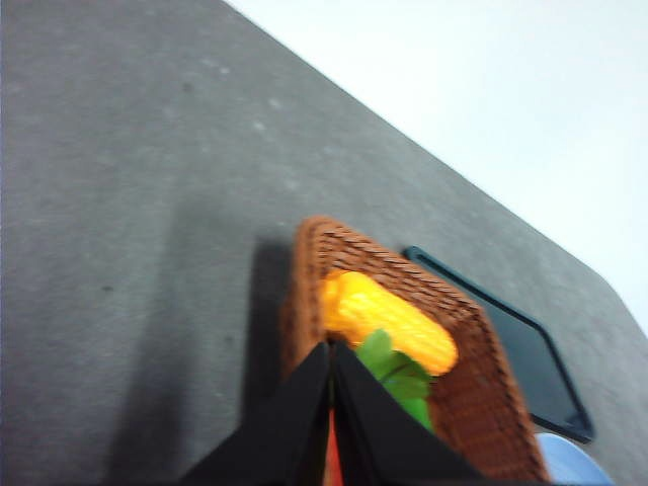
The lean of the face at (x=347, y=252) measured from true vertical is 20 deg.
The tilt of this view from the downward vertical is 59 deg.
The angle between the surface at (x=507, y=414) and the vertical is 25 deg.
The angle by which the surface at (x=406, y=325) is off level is 25 deg.
